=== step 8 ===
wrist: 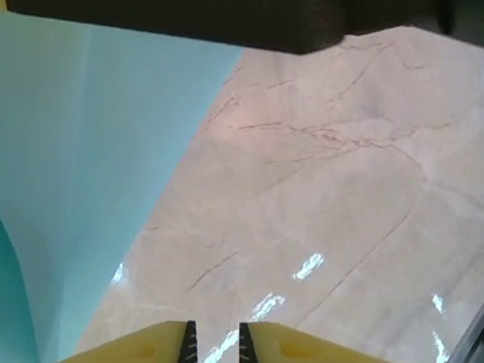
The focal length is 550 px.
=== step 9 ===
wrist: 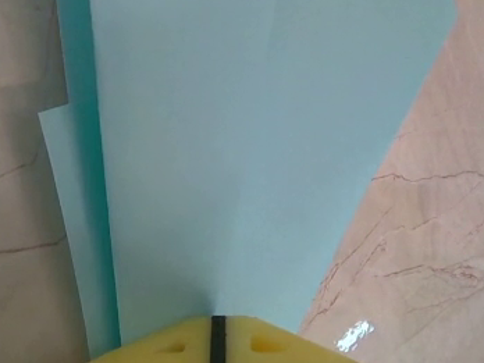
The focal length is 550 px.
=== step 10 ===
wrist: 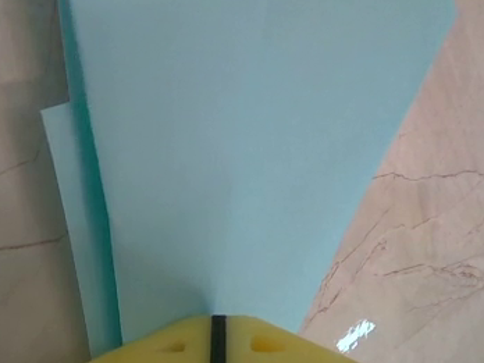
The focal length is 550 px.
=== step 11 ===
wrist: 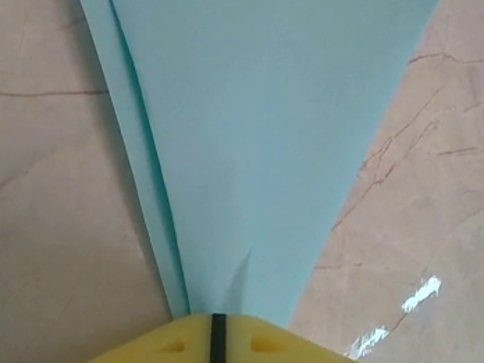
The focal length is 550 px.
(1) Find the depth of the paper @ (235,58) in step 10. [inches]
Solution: Somewhere near 3.7 inches.
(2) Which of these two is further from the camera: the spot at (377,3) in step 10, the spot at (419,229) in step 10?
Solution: It's the spot at (419,229) in step 10.
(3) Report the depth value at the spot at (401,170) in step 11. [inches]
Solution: About 5.0 inches.
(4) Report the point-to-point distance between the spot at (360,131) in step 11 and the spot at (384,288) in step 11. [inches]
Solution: Roughly 1.5 inches.
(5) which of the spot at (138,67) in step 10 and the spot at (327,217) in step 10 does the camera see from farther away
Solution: It's the spot at (327,217) in step 10.
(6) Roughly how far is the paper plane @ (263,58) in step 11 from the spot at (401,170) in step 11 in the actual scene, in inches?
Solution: Around 1.9 inches.
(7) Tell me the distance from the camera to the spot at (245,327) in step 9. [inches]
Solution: It's 3.4 inches away.
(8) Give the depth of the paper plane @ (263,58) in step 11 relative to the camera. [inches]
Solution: Somewhere near 3.8 inches.
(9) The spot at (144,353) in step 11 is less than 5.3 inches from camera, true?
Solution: Yes
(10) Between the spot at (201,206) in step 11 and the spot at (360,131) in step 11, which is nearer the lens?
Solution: The spot at (201,206) in step 11 is in front.
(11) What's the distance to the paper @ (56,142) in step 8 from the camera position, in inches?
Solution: It's about 4.2 inches away.
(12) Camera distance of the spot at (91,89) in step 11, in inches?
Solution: Maybe 3.1 inches.
